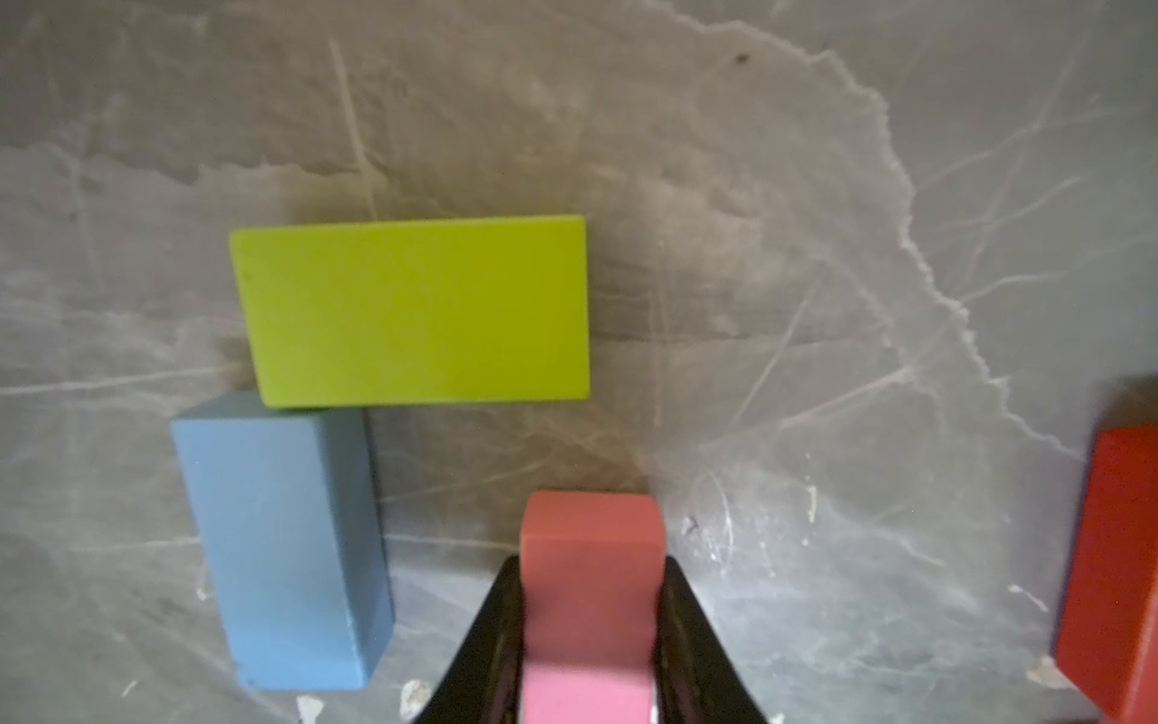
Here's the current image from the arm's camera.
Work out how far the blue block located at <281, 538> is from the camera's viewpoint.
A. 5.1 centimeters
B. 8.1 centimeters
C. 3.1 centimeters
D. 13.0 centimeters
B. 8.1 centimeters
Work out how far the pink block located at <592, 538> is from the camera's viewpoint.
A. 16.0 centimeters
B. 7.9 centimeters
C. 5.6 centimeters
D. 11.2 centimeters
B. 7.9 centimeters
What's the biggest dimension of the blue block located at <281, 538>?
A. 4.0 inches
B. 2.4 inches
B. 2.4 inches
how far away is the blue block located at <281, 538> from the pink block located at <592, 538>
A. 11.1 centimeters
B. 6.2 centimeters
B. 6.2 centimeters
